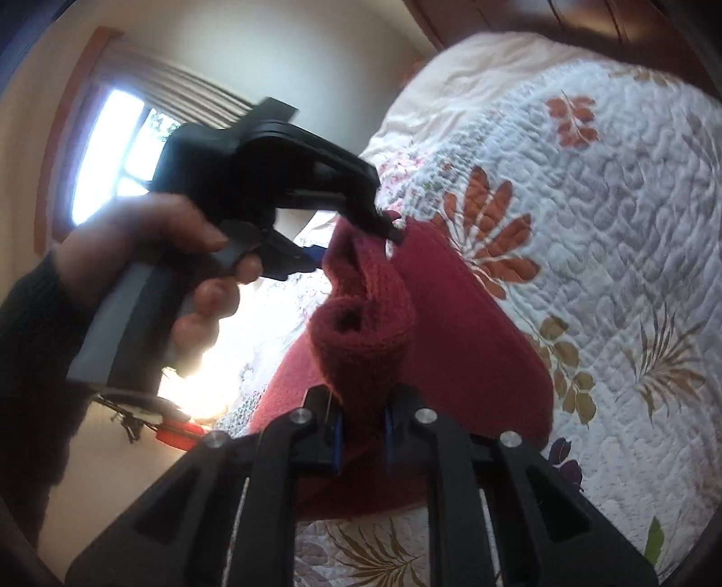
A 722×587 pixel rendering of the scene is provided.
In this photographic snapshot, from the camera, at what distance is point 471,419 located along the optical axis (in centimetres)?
12.7

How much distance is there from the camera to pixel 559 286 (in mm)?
189

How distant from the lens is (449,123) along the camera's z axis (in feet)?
1.966

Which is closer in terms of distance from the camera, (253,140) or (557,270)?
(253,140)

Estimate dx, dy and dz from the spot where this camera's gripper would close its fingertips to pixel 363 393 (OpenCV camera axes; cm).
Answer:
(-0.1, -0.6, -4.6)

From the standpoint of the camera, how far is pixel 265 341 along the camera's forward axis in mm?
1079

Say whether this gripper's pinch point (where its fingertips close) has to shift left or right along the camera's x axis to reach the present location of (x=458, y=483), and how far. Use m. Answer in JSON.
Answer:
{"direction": "right", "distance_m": 0.020}

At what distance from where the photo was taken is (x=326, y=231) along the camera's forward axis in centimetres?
99.2

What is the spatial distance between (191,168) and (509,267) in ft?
0.804

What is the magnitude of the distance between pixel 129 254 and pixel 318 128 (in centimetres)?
168.3

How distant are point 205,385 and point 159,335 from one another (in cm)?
277.5

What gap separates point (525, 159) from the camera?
22.0 centimetres

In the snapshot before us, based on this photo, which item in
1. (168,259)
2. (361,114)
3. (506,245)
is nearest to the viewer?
(168,259)

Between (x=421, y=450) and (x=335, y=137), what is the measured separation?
69.42 inches

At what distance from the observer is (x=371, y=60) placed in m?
1.252

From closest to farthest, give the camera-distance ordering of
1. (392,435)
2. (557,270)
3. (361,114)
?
1. (392,435)
2. (557,270)
3. (361,114)

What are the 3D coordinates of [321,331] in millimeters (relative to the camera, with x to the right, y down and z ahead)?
(-12, 11, 80)

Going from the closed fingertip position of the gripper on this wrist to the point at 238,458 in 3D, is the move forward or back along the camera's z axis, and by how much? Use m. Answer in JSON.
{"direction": "back", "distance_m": 0.067}

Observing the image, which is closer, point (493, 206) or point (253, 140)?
point (253, 140)

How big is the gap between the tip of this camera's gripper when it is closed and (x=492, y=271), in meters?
0.163

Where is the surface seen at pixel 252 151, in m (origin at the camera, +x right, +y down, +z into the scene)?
(-0.053, -0.068, 0.111)

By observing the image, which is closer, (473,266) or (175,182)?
(175,182)

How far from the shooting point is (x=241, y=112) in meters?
1.184

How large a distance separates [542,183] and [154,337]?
0.306 metres

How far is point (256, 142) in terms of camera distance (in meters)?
0.109

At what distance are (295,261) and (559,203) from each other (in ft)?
0.787

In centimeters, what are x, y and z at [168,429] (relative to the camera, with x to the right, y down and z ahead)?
(-163.4, 112.2, 167.4)
